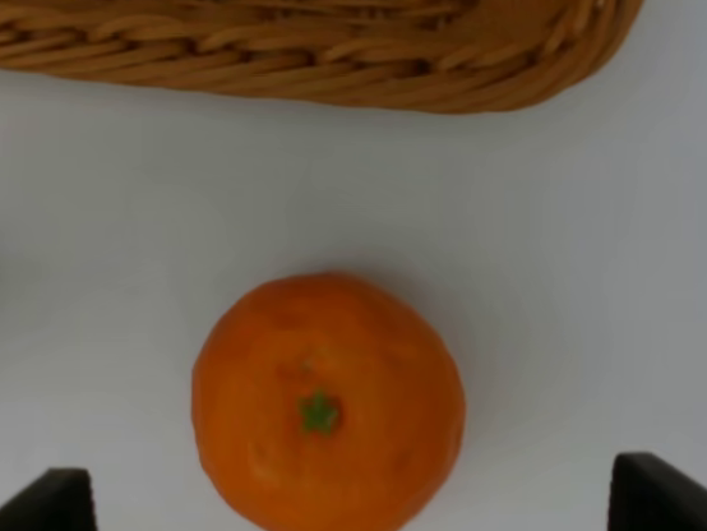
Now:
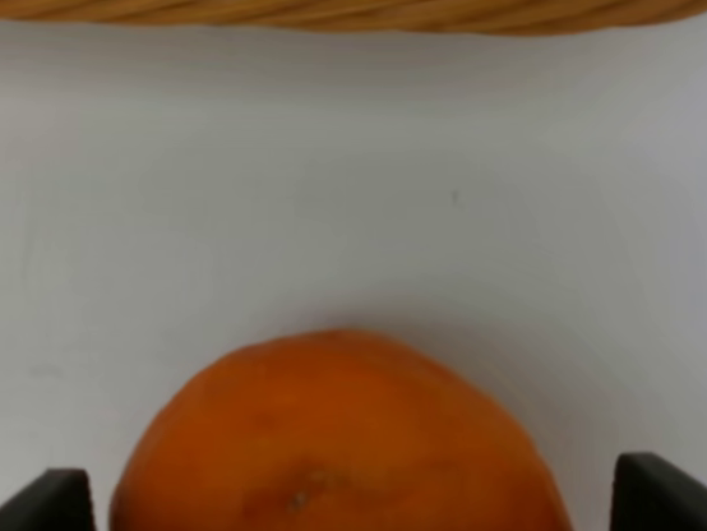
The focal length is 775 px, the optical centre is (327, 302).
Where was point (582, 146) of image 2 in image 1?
[478, 149]
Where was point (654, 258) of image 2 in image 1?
[522, 226]
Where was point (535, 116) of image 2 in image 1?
[447, 128]
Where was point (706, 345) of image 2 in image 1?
[553, 285]
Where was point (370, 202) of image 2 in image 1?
[335, 183]
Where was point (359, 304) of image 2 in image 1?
[325, 253]
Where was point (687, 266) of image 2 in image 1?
[543, 232]
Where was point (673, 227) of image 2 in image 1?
[535, 206]
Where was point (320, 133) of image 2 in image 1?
[302, 135]
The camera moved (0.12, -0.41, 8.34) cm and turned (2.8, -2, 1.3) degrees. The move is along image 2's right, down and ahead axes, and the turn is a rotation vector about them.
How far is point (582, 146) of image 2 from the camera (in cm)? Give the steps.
In image 1: (478, 149)
Lens distortion: small
Without the rotation = (478, 149) rotated by (-2.8, 2, -1.3) degrees = (502, 183)
Parallax in x = 502 - 582 = -80 px
Pixels from centre = 502 - 327 = 175 px
Depth = (focal length · move right - pixels from centre · move ahead) / parallax = (775 · 0.12 - 175 · 8.34) / (-80) = (93 - 1459.5) / (-80) = -1366.5 / (-80) = 17.1 cm
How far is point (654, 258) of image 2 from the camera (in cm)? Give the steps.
In image 1: (522, 226)
Lens distortion: small
Without the rotation = (522, 226) rotated by (-2.8, 2, -1.3) degrees = (549, 259)
Parallax in x = 549 - 654 = -105 px
Pixels from centre = 549 - 327 = 222 px
Depth = (focal length · move right - pixels from centre · move ahead) / parallax = (775 · 0.12 - 222 · 8.34) / (-105) = (93 - 1851.48) / (-105) = -1758.48 / (-105) = 16.7 cm
